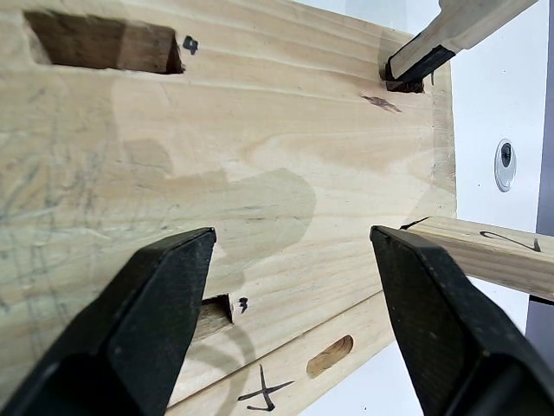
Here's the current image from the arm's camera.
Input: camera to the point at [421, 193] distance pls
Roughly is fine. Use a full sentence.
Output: The distance from the camera to the point at [421, 193] is 0.19 m.
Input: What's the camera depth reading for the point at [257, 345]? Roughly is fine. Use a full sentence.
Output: The point at [257, 345] is at a depth of 0.12 m.
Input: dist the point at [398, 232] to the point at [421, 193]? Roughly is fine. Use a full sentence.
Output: Measured point to point, the point at [398, 232] and the point at [421, 193] are 0.12 m apart.
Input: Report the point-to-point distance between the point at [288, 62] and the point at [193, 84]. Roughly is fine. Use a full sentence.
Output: The segment joining the point at [288, 62] and the point at [193, 84] has a length of 0.05 m.
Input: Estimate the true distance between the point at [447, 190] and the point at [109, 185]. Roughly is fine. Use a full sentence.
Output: A string stretched from the point at [447, 190] to the point at [109, 185] would measure 0.24 m.
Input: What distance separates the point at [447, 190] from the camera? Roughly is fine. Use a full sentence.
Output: From the lens, the point at [447, 190] is about 0.22 m away.
